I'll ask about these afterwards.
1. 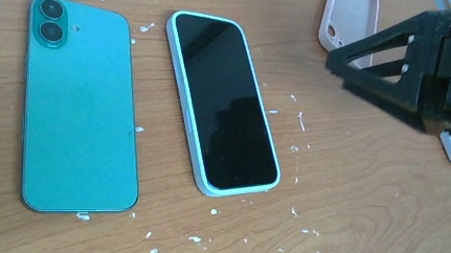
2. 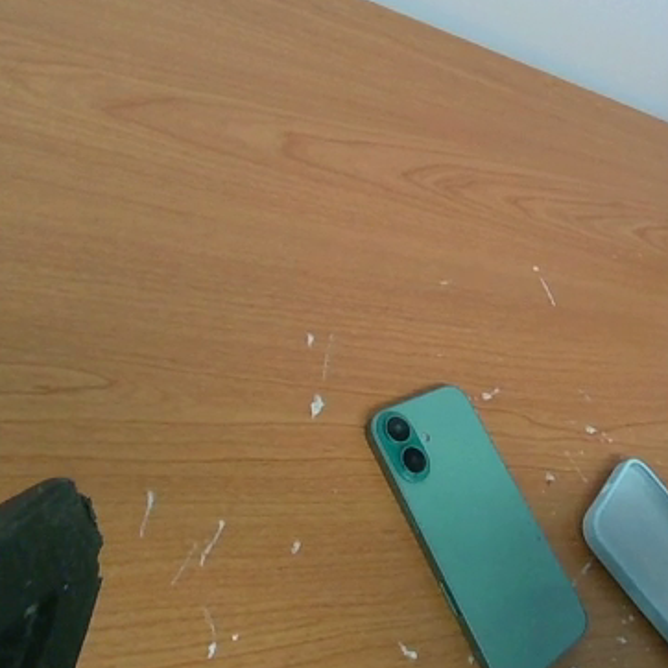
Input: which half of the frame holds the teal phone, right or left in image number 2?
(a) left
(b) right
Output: b
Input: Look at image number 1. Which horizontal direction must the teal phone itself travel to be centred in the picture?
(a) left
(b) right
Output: b
